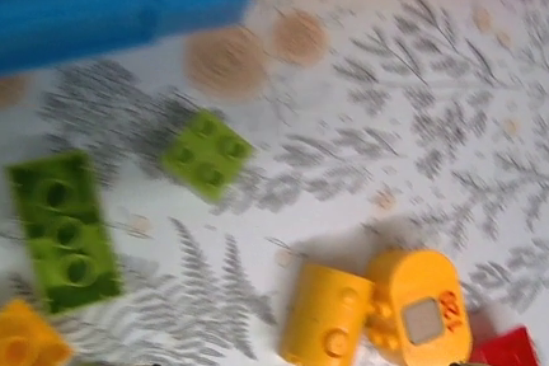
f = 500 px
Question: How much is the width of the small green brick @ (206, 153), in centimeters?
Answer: Looks like 3.2 cm.

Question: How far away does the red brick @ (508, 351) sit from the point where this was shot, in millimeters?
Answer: Looks like 261 mm.

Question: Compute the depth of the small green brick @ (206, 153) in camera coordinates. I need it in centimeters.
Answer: The small green brick @ (206, 153) sits about 22.2 cm away.

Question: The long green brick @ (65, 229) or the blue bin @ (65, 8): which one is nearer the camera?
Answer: The blue bin, I think.

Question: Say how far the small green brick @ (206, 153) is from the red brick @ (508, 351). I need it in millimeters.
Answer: Estimated: 187 mm.

